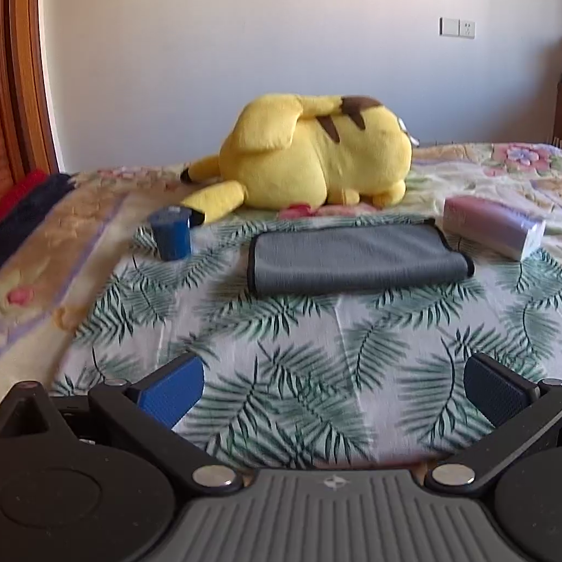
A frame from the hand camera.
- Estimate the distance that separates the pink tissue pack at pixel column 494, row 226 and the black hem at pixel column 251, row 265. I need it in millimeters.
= 370
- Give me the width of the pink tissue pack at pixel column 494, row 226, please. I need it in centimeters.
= 8
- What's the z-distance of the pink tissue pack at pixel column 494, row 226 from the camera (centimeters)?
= 60
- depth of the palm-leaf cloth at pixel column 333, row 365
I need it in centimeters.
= 40
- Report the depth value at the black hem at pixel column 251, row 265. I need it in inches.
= 21
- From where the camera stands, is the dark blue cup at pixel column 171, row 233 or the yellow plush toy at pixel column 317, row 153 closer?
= dark blue cup
